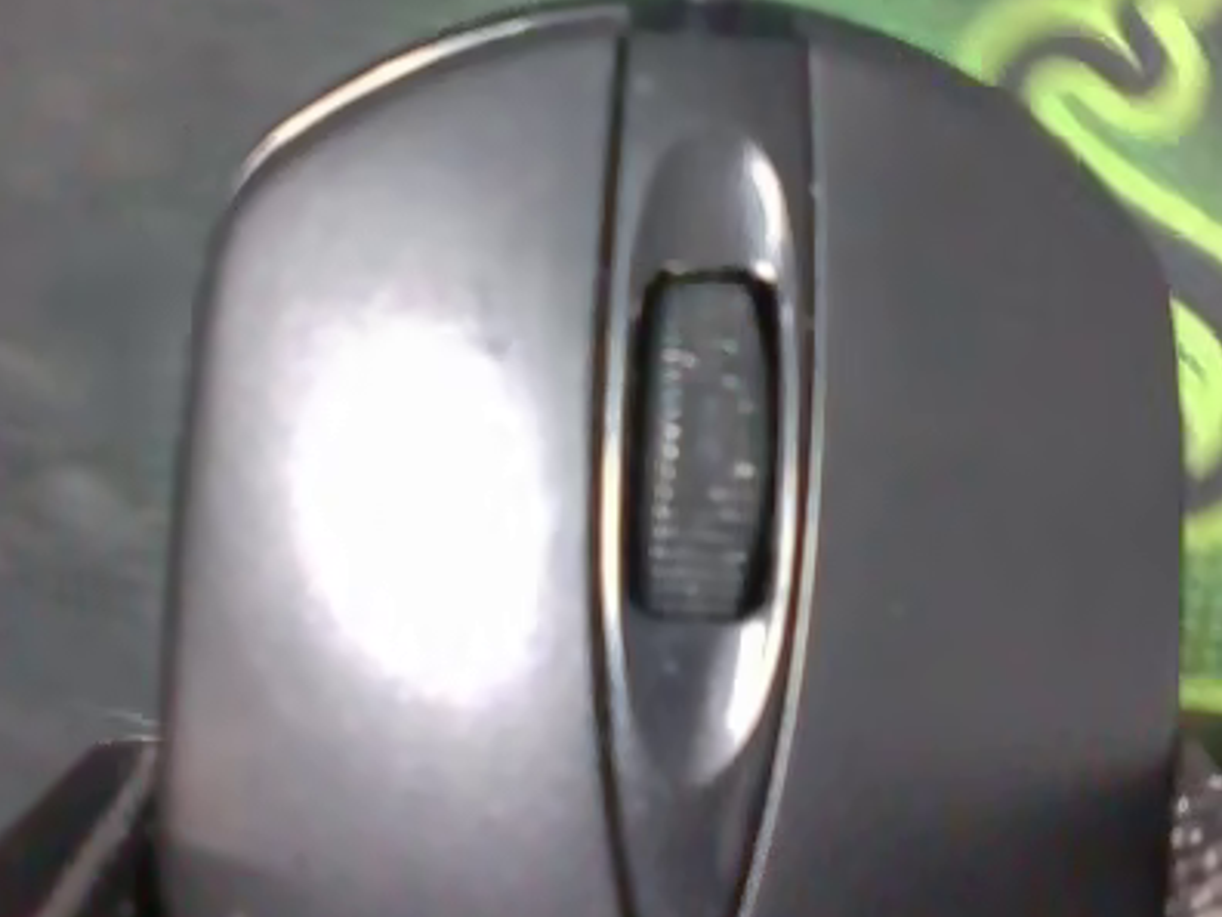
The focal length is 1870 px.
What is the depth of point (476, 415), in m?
0.10
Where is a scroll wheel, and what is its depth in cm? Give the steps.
Pixel: (698, 507)
Edges: (702, 279), (702, 619)
Span in pixels = 619 - 279 = 340 px
Real span ≈ 1.8 cm
Distance from the camera = focal length · real span / span in pixels = 1870 · 1.8 / 340 = 9.9 cm
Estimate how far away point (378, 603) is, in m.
0.10
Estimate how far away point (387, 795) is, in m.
0.10
